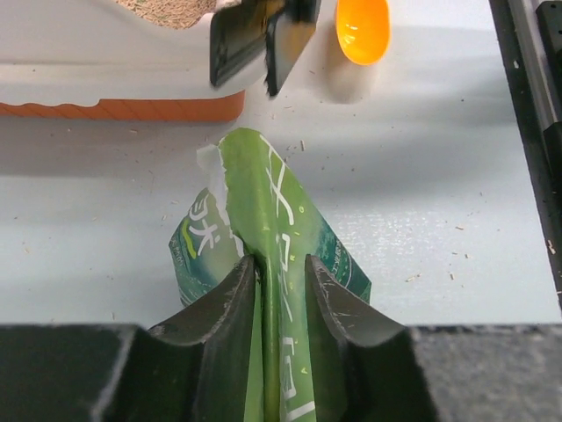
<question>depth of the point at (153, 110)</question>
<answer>The camera is separated from the point at (153, 110) by 35 cm.</answer>
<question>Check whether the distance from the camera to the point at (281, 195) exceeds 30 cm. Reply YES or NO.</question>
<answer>NO</answer>
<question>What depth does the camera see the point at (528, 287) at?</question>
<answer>Seen from the camera, the point at (528, 287) lies at a depth of 33 cm.</answer>
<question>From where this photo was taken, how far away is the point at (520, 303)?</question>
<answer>Along the camera's viewing axis, the point at (520, 303) is 32 cm out.</answer>
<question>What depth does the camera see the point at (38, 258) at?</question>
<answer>The point at (38, 258) lies at roughly 34 cm from the camera.</answer>
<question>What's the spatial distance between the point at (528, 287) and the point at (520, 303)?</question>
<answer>The point at (520, 303) lies at a distance from the point at (528, 287) of about 2 cm.</answer>
